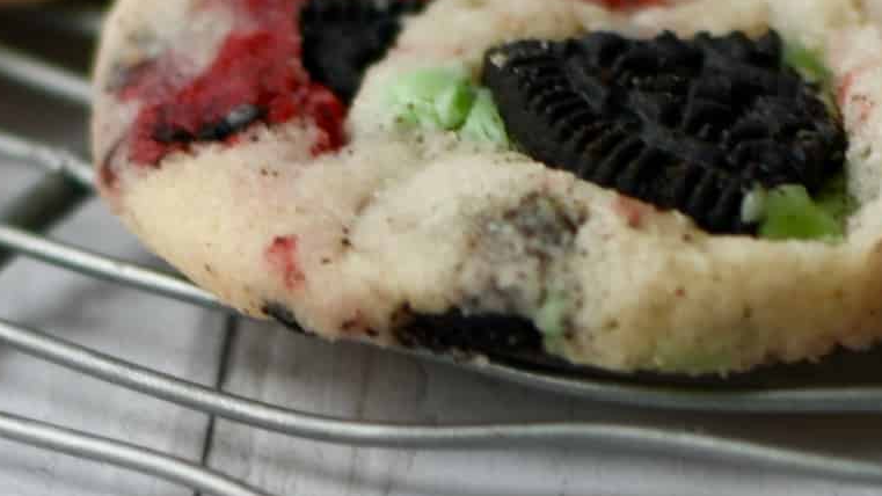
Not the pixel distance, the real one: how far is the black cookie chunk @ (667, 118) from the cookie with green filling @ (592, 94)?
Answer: 6 millimeters
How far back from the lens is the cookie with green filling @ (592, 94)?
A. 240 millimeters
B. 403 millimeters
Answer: A
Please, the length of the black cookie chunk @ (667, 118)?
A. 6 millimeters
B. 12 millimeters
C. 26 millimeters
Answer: C
